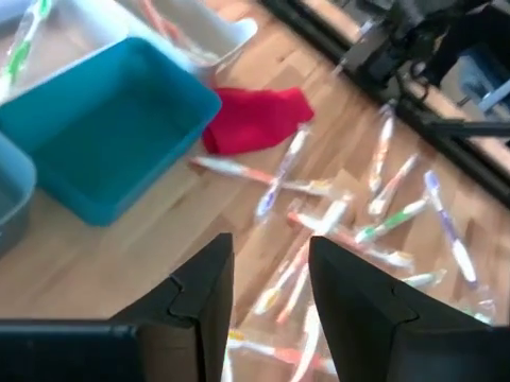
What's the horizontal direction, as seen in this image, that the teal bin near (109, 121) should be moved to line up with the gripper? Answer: Right.
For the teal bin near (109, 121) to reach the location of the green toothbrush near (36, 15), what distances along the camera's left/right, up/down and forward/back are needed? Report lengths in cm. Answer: Left by 7.7 cm, up by 11.5 cm, back by 1.2 cm.
